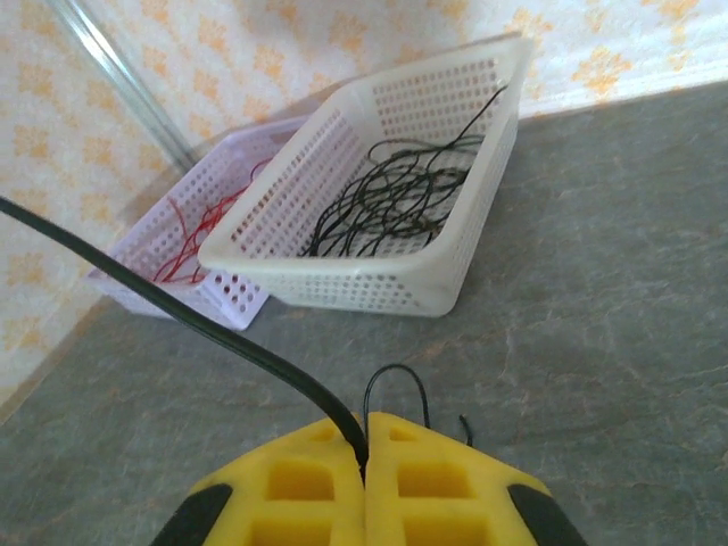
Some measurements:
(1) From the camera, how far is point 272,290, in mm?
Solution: 440 millimeters
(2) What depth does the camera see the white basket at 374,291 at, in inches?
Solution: 14.2 inches
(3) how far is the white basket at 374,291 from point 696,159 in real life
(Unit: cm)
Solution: 31.2 centimeters
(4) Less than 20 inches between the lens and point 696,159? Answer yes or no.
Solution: yes
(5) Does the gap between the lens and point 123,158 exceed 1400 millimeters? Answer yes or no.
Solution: no
